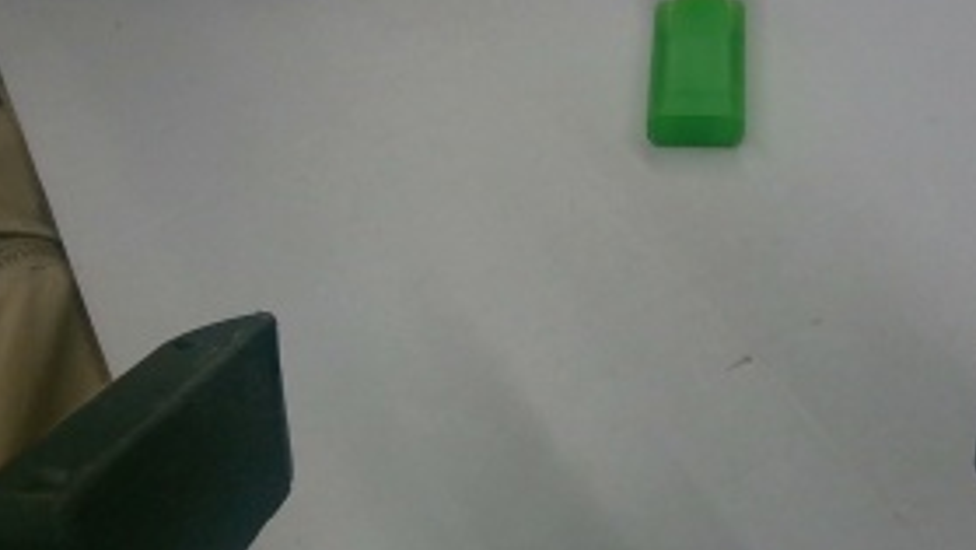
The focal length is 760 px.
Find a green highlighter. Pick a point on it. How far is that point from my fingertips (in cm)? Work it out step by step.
Where the fingertips would meet: pixel (625, 340), depth ~ 11.2 cm
Green highlighter: pixel (697, 71), depth ~ 18.7 cm
Forward = object depth - fingertip depth = 18.7 - 11.2 = 7.5 cm
Right of the fingertips ~ 2.4 cm
Down from the fingertips ~ -6.2 cm
Distance = sqrt(forward**2 + right**2 + down**2) = sqrt(7.5**2 + 2.4**2 + (-6.2)**2) = 10.0 cm
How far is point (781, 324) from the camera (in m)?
0.167
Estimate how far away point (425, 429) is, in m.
0.165
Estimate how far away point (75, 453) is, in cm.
6.2
